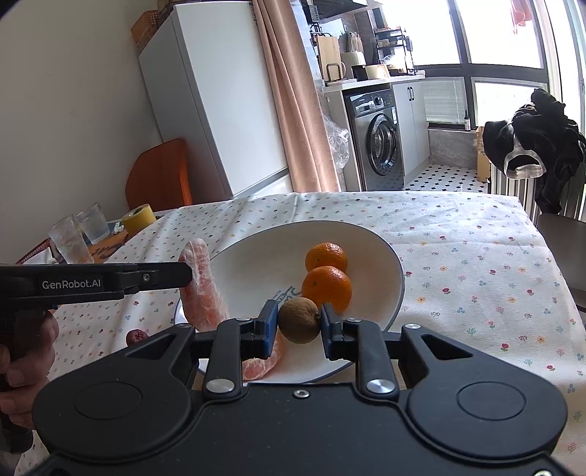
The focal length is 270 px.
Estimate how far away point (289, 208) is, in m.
0.458
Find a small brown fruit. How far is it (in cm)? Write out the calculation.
Position in the image: (297, 319)
Opposite edges: (298, 297), (298, 344)
Size in the image = 344 − 297 = 47 px
Real size ≈ 2.3 cm
Depth = focal length × real size ÷ size in the image = 270 × 2.3 ÷ 47 = 13.2 cm
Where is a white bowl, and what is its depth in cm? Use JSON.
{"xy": [263, 266], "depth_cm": 30.4}
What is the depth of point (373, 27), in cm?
204.2
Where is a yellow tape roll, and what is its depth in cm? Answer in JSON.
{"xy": [141, 217], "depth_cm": 54.7}
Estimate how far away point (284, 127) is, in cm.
116.6
